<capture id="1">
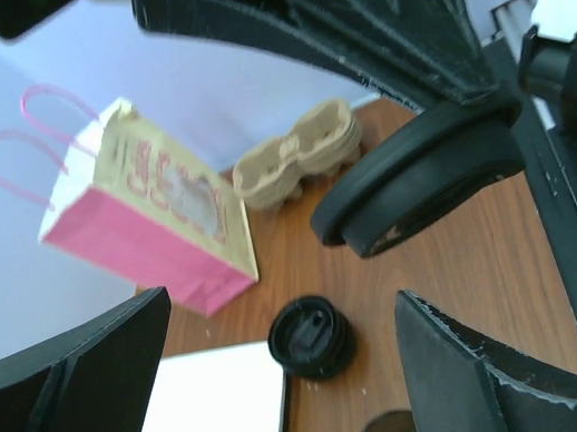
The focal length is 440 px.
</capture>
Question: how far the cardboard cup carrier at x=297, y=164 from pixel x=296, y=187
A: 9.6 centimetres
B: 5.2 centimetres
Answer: B

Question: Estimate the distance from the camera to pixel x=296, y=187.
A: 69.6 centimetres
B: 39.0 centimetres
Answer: A

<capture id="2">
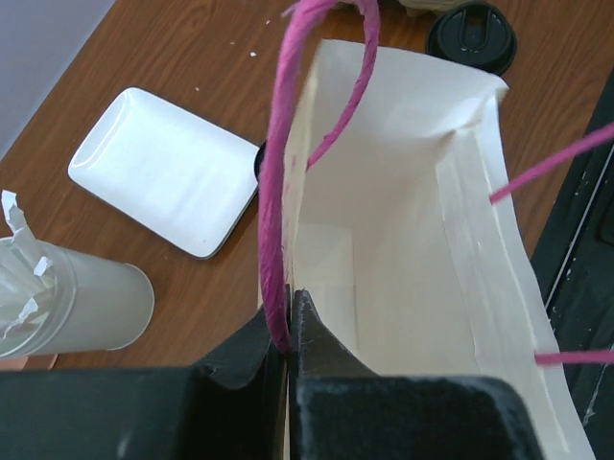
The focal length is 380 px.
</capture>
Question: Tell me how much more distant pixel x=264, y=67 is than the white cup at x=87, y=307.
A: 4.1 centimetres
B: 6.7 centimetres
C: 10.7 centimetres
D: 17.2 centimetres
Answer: D

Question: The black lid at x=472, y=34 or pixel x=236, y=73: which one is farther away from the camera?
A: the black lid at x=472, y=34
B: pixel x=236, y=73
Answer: B

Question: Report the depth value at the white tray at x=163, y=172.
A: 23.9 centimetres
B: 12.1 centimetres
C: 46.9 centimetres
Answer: C

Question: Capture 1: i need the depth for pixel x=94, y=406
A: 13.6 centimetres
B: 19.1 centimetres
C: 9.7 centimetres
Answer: C

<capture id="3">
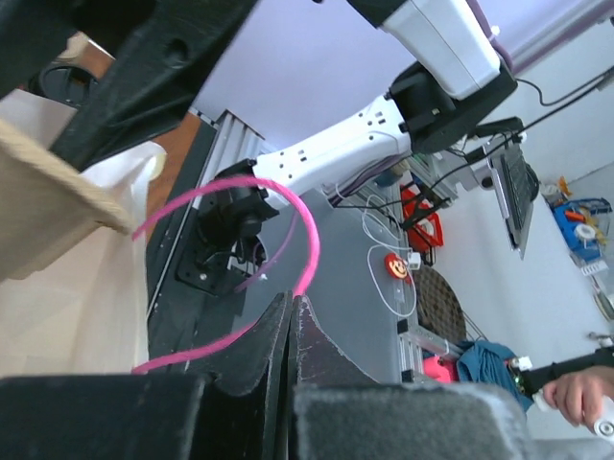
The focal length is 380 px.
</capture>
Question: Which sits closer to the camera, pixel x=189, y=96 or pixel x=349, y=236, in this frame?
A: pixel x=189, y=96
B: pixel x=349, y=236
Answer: A

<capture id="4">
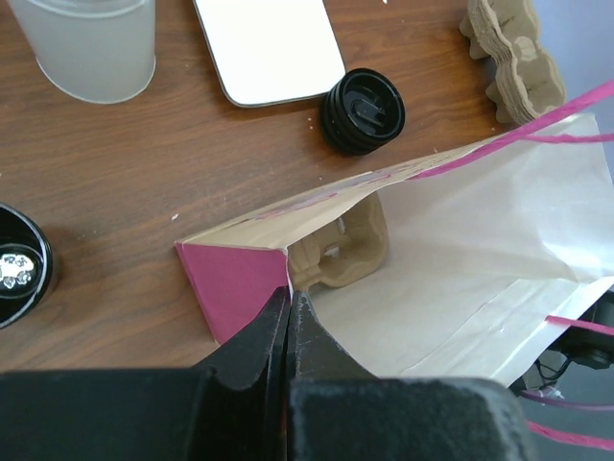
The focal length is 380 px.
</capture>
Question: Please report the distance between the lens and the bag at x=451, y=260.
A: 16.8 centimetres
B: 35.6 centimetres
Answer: B

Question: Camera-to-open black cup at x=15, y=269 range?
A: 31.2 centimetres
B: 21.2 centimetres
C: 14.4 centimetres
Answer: A

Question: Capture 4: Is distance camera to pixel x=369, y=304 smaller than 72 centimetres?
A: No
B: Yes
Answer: B

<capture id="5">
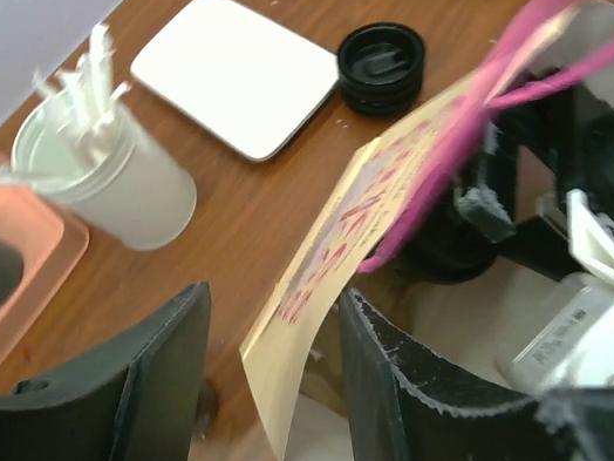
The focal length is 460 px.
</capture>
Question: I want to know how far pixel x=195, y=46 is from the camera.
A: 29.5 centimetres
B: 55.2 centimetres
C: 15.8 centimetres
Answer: B

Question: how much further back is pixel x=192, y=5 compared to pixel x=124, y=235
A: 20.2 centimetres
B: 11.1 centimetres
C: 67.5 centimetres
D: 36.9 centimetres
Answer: B

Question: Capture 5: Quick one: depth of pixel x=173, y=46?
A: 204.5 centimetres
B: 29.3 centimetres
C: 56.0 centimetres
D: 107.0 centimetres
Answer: C

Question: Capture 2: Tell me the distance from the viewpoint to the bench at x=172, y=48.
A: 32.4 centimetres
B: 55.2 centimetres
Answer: B

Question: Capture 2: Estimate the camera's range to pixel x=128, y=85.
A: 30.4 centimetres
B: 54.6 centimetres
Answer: B

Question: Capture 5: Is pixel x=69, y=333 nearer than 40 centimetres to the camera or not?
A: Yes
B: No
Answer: B

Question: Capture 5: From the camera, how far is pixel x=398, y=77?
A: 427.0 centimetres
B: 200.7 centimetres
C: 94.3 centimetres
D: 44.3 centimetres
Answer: D

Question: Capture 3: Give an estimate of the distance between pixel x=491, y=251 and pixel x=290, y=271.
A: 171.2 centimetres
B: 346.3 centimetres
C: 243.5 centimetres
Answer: C

